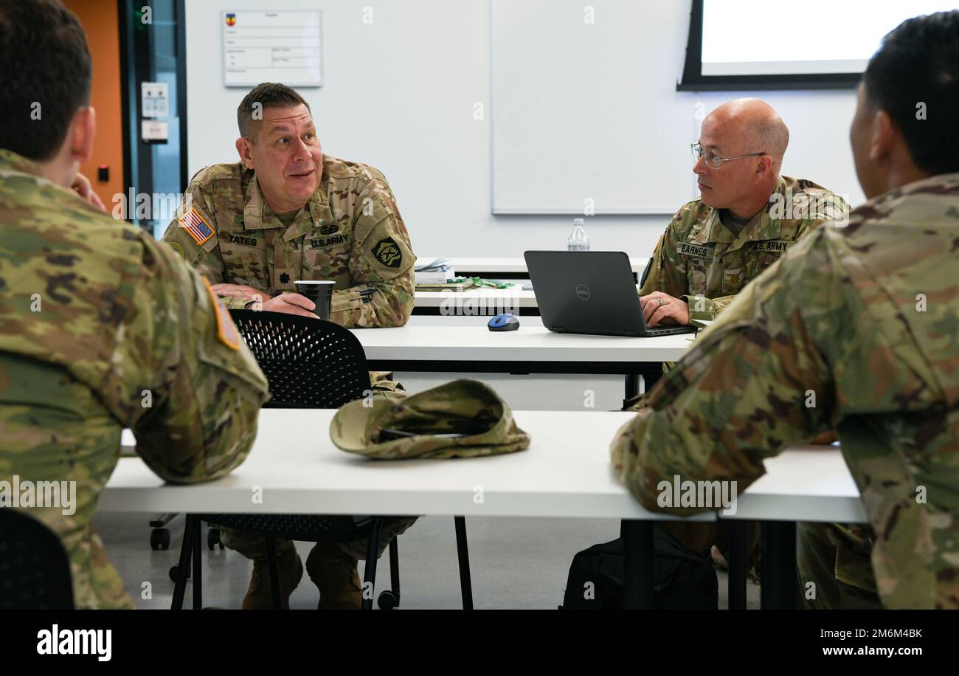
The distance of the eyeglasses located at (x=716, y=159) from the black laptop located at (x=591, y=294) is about 1.6 feet.
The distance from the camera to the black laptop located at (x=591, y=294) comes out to 9.8 feet.
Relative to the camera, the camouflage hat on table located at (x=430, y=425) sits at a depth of 7.0 feet.
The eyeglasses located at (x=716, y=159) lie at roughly 10.7 feet from the camera.
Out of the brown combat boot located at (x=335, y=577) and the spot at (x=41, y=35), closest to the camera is the spot at (x=41, y=35).
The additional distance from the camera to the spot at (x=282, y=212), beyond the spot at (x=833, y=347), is 4.8 feet.
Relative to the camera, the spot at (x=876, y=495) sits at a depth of 6.0 feet.
